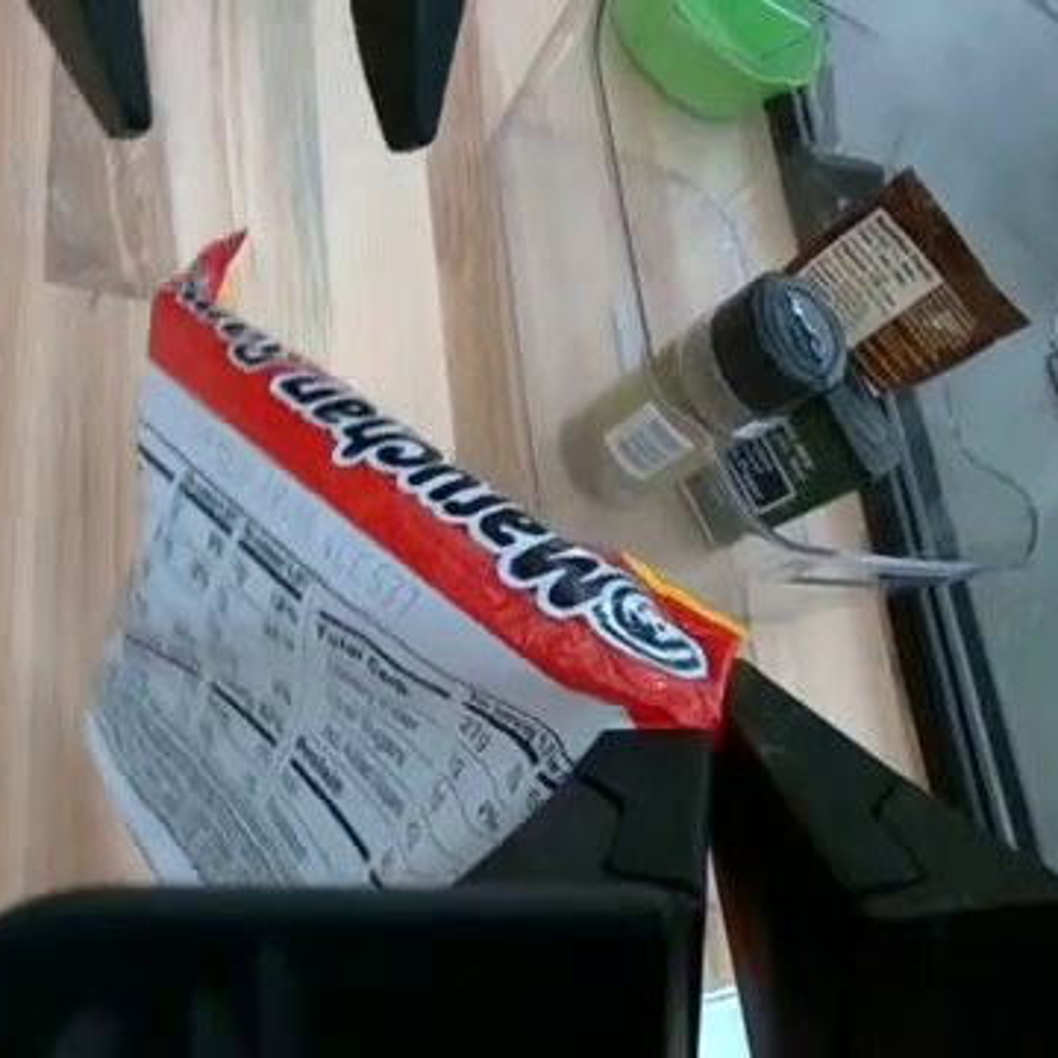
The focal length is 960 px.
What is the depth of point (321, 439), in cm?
10.7
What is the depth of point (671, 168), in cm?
48.4
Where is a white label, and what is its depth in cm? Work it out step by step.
Pixel: (871, 268)
Edges: (844, 236), (897, 313)
Size in pixels = √((897 − 844)² + (313 − 236)²) = 93 px
Physical size ≈ 3.9 cm
Depth = focal length × physical size ÷ size in pixels = 960 × 3.9 ÷ 93 = 40.3 cm
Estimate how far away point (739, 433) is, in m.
0.331
